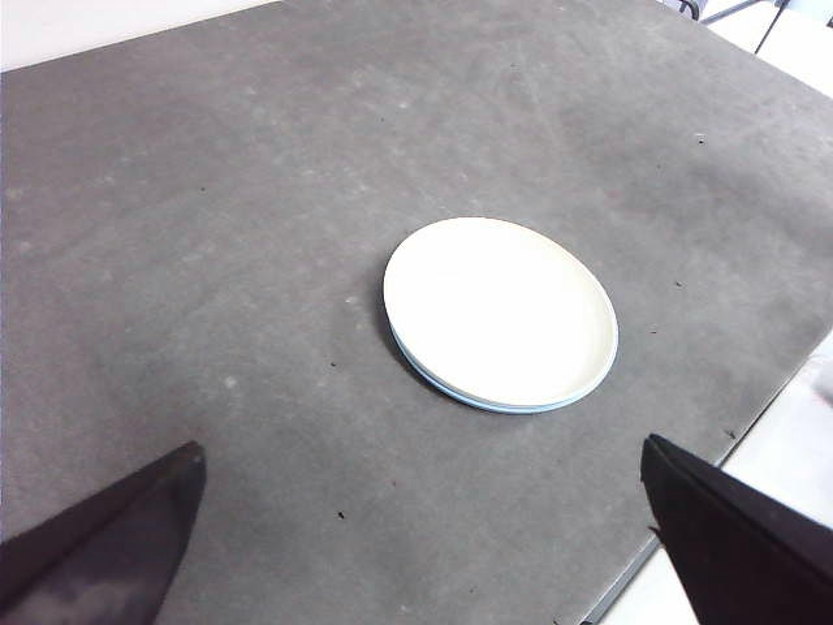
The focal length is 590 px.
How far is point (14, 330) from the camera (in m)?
0.462
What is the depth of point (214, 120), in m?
0.648
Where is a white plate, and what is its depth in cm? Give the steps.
Location: (499, 315)
Endpoints: (389, 261), (607, 370)
Size in the image = √((607 − 389)² + (370 − 261)²) = 244 px
True size ≈ 20.4 cm
Depth = focal length × true size ÷ size in the image = 590 × 20.4 ÷ 244 = 49.3 cm
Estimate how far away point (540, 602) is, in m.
0.391
